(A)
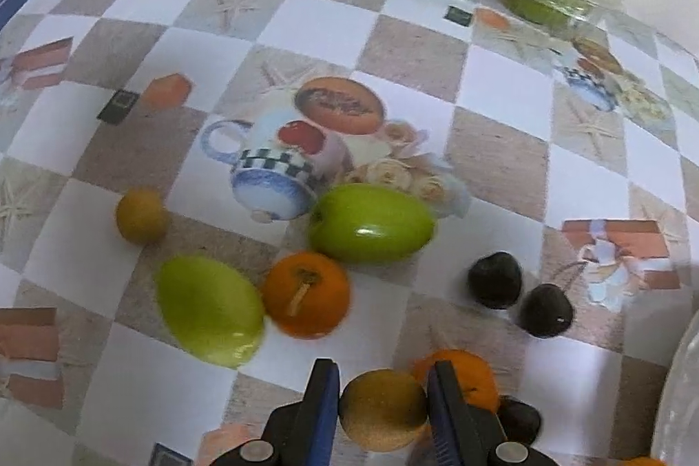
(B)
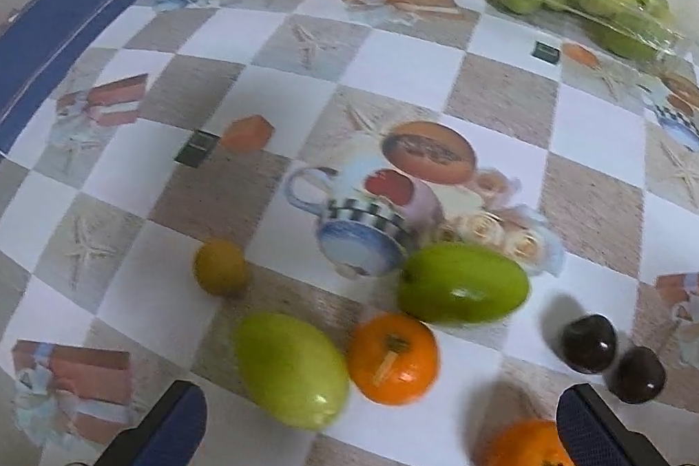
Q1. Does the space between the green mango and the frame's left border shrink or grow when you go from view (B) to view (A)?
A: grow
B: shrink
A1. B: shrink

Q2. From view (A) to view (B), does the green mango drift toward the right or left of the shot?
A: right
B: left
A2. A: right

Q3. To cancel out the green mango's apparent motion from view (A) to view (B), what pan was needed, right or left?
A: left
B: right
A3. B: right

